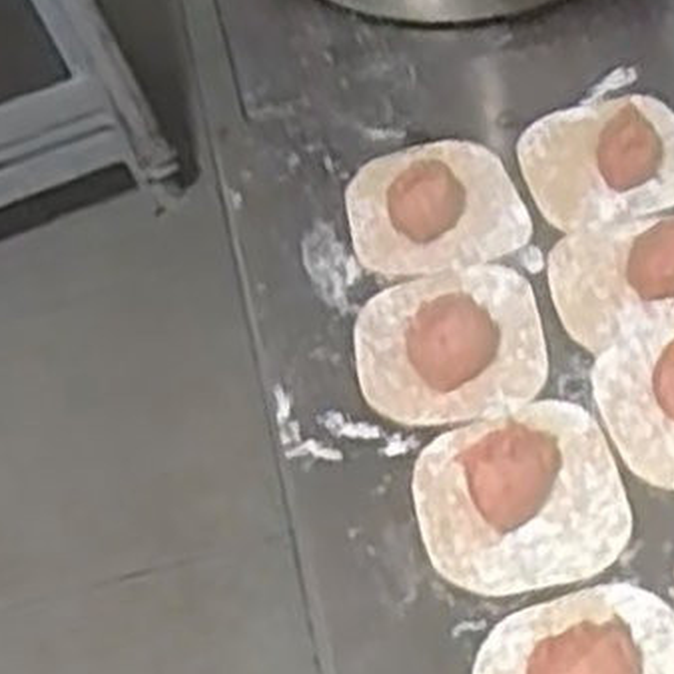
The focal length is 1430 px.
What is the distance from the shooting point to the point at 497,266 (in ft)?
2.042

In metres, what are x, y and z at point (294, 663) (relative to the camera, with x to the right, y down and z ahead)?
(-0.039, 0.305, 1.372)

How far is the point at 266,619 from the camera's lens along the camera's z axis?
4.638 ft

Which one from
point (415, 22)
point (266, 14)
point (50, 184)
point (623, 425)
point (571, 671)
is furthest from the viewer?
point (50, 184)

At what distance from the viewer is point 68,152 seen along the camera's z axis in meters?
1.679

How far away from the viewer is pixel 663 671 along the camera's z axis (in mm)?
497

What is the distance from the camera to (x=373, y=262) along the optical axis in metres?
0.633

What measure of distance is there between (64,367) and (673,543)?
47.68 inches

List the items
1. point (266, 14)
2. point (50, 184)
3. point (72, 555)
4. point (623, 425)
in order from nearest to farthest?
point (623, 425), point (266, 14), point (72, 555), point (50, 184)

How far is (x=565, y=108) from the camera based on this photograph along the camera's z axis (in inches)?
26.57

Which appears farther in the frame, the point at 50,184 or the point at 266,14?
the point at 50,184

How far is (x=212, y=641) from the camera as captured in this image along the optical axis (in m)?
1.415

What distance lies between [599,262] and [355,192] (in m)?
0.122

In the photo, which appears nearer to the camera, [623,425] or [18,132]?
[623,425]

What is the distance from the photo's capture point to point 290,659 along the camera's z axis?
1.375 meters

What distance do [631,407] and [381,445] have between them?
101 mm

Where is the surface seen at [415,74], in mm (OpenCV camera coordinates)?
(40, -132, 713)

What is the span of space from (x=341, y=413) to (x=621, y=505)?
11.9 cm

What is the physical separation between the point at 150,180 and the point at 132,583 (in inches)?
20.48

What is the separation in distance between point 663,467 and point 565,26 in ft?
0.923

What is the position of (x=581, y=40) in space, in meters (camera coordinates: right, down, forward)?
(0.126, -0.153, 0.726)

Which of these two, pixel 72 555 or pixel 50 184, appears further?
pixel 50 184

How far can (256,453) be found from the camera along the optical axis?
1564 millimetres
